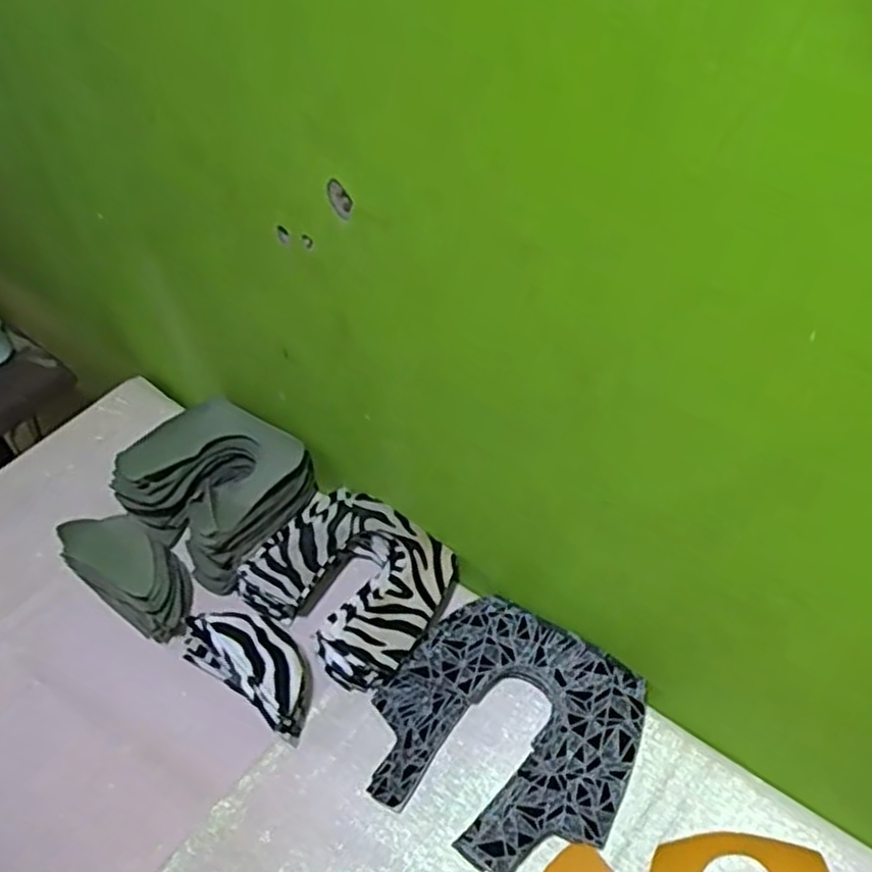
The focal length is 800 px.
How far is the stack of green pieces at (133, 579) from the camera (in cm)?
68.5
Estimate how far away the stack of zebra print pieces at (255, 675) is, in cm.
64.1
